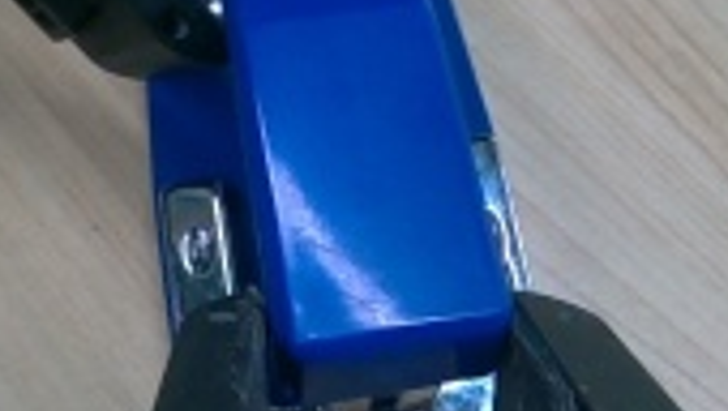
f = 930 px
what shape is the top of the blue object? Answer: it's a long rectangle with slightly rounded edges.
Of point (x=130, y=203) and the stapler @ (x=349, y=87), which sits deeper in the scene? Answer: point (x=130, y=203)
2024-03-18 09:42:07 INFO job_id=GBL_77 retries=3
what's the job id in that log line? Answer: GBL_77
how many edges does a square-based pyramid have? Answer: eight edges
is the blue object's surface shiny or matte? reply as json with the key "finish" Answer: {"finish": "shiny"}
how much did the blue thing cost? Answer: i can't tell its price from the photo.
